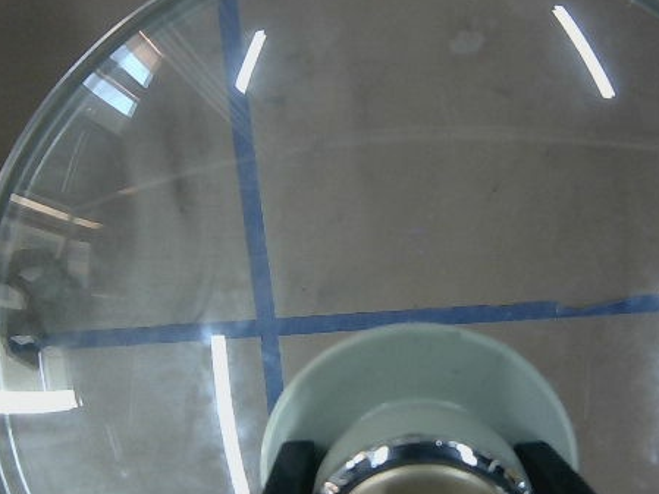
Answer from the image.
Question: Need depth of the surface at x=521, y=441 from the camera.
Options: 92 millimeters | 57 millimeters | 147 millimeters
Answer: 147 millimeters

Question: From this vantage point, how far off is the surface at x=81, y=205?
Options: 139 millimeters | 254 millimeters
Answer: 254 millimeters

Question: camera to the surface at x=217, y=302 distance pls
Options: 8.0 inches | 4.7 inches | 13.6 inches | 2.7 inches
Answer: 13.6 inches

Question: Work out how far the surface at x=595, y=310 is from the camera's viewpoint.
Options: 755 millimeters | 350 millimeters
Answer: 350 millimeters

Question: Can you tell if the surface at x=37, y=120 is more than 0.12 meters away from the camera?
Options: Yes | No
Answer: Yes

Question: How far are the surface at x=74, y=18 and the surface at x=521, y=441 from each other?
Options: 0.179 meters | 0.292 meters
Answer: 0.292 meters

